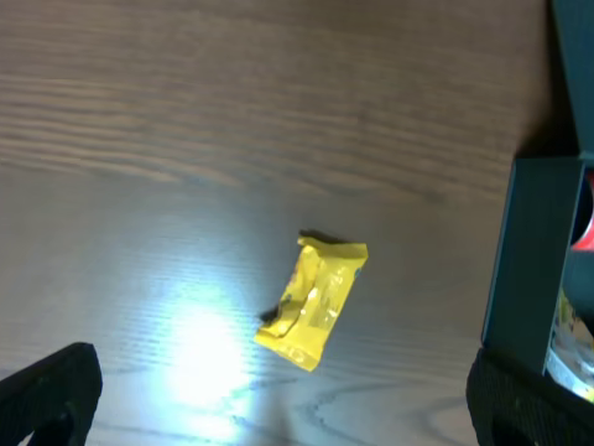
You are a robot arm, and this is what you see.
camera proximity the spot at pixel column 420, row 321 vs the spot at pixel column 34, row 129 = The spot at pixel column 34, row 129
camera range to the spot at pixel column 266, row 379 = 390 mm
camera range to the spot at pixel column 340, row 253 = 360 mm
